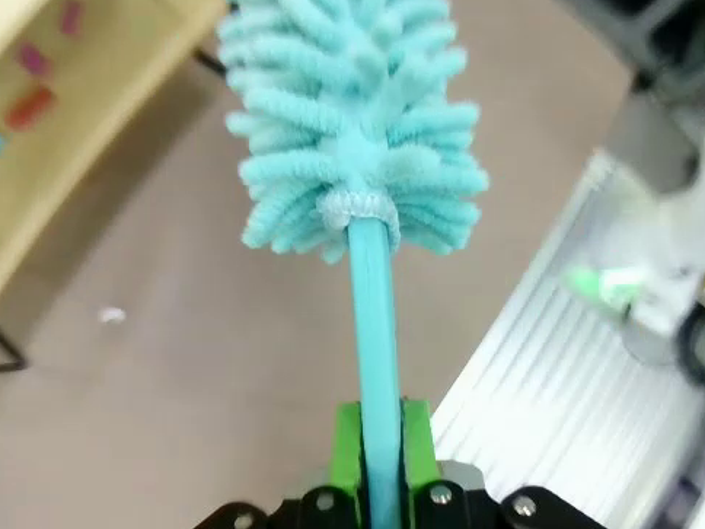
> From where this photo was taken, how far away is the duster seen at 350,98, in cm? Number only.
12.9
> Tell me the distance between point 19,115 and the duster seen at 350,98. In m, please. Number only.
0.393
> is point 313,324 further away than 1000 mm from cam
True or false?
False
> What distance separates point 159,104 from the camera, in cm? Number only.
56.7
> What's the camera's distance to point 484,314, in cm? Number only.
59.0
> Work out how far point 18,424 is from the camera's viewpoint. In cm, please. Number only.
49.0
